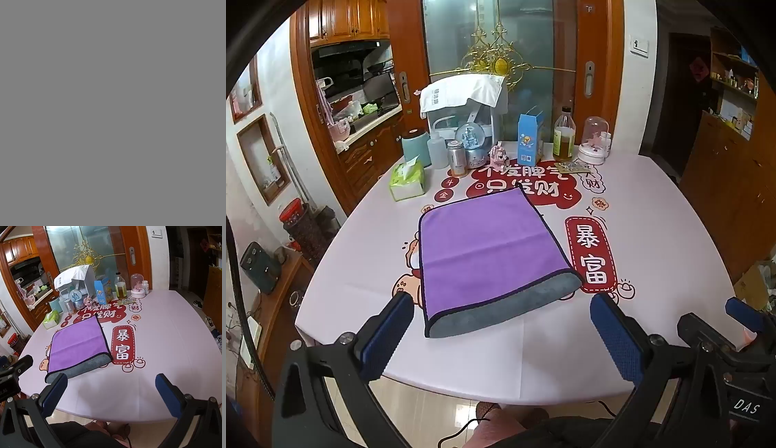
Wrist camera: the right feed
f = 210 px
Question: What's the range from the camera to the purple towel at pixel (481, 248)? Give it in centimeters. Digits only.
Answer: 44.1

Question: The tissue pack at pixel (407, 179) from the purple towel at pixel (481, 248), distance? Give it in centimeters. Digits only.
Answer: 31.7

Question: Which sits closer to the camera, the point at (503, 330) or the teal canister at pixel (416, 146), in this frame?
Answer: point at (503, 330)

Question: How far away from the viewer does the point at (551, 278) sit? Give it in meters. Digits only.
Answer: 0.369

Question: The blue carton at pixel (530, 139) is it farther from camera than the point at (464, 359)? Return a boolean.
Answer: true

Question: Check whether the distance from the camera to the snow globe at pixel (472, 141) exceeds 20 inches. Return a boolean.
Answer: true

